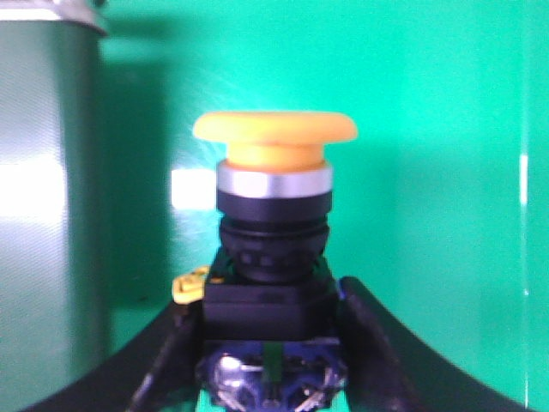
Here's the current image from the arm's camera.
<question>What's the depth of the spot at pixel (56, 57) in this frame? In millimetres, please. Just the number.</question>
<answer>142</answer>
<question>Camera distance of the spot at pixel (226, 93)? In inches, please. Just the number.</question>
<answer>8.4</answer>
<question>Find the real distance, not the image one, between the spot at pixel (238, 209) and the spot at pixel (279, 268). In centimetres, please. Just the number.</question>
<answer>1.6</answer>
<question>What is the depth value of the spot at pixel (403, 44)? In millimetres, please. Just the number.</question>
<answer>217</answer>
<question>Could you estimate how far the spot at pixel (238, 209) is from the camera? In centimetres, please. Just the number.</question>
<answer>9.4</answer>
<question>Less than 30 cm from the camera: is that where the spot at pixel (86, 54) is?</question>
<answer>yes</answer>
